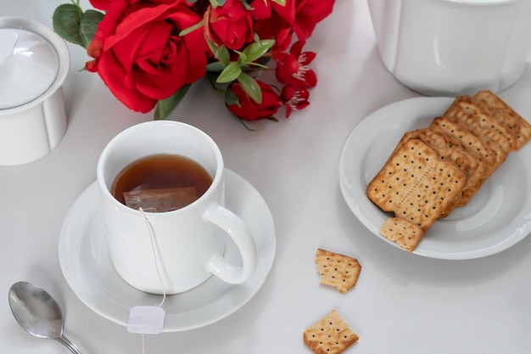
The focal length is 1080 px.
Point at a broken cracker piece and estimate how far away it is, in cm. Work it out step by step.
Pixel: (338, 270)
Endpoints: (315, 255), (355, 282)
Size in pixels = √((355 - 315)² + (282 - 255)²) = 48 px
Physical size ≈ 3.3 cm
Depth = focal length · physical size / size in pixels = 1080 · 3.3 / 48 = 74.2 cm
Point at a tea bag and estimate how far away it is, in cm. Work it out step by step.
Pixel: (160, 199)
Endpoints: (125, 200), (197, 196)
Size in pixels = √((197 - 125)² + (200 - 196)²) = 72 px
Physical size ≈ 4.7 cm
Depth = focal length · physical size / size in pixels = 1080 · 4.7 / 72 = 70.5 cm
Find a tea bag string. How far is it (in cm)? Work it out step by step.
Pixel: (154, 254)
Endpoints: (141, 207), (163, 303)
Size in pixels = √((163 - 141)² + (303 - 207)²) = 98 px
Physical size ≈ 6.2 cm
Depth = focal length · physical size / size in pixels = 1080 · 6.2 / 98 = 68.3 cm
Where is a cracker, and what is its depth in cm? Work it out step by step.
Pixel: (416, 184)
Endpoints: (367, 188), (466, 180)
Size in pixels = √((466 - 367)² + (188 - 180)²) = 99 px
Physical size ≈ 7.0 cm
Depth = focal length · physical size / size in pixels = 1080 · 7.0 / 99 = 76.4 cm
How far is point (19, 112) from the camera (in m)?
0.766
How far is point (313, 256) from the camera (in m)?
0.766
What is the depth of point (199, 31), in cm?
76.3
